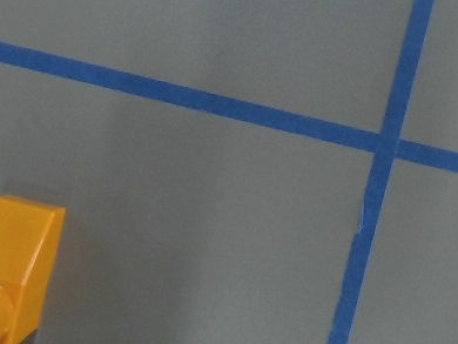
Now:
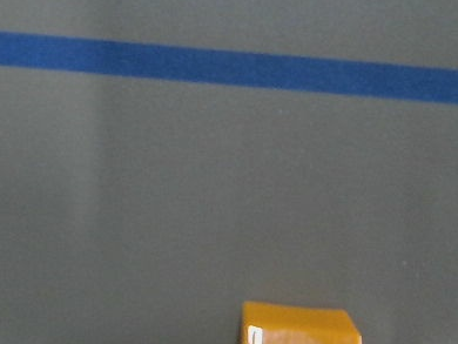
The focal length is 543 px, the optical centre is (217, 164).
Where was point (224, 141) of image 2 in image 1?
[9, 98]
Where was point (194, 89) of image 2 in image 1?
out of view
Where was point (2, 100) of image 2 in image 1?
out of view
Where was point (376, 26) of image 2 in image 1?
[105, 46]
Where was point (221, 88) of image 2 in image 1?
[12, 67]
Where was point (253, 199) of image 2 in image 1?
[20, 134]
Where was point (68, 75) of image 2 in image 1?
out of view
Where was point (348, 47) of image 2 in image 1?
[87, 55]
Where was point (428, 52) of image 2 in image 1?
[132, 65]
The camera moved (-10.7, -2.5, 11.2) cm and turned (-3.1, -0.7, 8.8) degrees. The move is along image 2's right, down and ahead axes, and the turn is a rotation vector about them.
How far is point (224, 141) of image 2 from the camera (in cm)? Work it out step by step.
Same point in image 1: (9, 98)
Lens distortion: small
Corrected for the turn = (9, 98) rotated by (3.1, 0.7, -8.8) degrees = (5, 101)
Parallax in x = 5 − 224 = -219 px
Pixels from centre = 5 − 217 = -212 px
Depth = (focal length × move right − pixels from centre × move ahead) / parallax = (543 × (-10.7) − (-212) × 11.2) / (-219) = (-5810.1 − (-2374.4)) / (-219) = -3435.7 / (-219) = 15.7 cm
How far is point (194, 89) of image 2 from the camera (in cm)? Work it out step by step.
Same point in image 1: out of view, so can't triangulate
Depth by eye ≈ 15.7 cm
